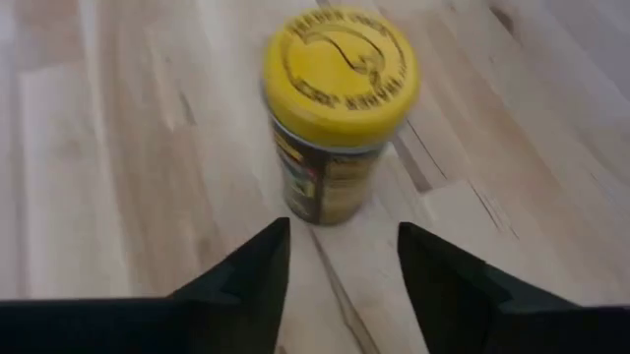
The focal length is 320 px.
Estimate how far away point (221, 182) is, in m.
0.20
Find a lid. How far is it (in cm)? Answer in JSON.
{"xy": [342, 75], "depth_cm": 9.0}
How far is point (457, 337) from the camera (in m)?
0.07
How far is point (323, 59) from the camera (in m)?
0.09
